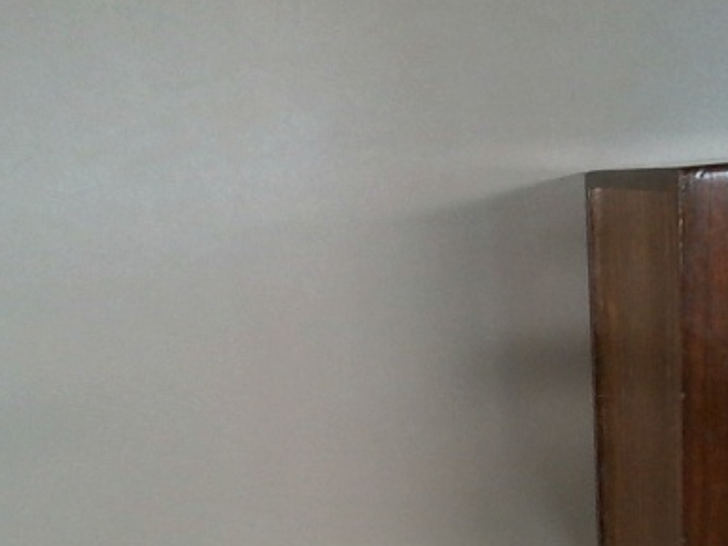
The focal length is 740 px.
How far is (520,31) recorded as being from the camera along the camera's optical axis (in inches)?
21.64

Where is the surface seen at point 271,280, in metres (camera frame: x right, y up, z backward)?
(-0.073, -0.007, -0.588)

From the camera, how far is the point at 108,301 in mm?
600

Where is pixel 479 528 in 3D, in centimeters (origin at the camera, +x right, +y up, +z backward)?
(9.7, -21.6, -59.8)

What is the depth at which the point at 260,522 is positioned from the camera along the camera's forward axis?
613 millimetres

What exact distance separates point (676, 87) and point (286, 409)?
38.9 centimetres

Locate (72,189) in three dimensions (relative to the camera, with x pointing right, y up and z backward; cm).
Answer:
(-22.8, 6.4, -59.2)

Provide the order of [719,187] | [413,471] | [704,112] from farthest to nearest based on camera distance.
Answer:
1. [413,471]
2. [704,112]
3. [719,187]

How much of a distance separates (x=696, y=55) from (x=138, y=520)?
22.86 inches

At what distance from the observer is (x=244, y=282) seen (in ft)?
1.93

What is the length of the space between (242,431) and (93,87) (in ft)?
0.96

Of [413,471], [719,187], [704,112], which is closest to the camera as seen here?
[719,187]

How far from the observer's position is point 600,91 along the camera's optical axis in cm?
55.0

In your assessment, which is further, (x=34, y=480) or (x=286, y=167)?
(x=34, y=480)

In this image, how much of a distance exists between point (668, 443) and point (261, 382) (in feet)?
1.08

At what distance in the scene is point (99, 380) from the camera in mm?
609

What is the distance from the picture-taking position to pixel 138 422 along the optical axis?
611mm

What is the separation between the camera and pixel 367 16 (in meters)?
0.56

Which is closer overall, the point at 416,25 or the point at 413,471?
the point at 416,25

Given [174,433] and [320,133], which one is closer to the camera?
[320,133]

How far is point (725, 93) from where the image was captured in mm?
543

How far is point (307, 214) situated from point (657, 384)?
0.29 m

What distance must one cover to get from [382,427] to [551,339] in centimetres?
15.4
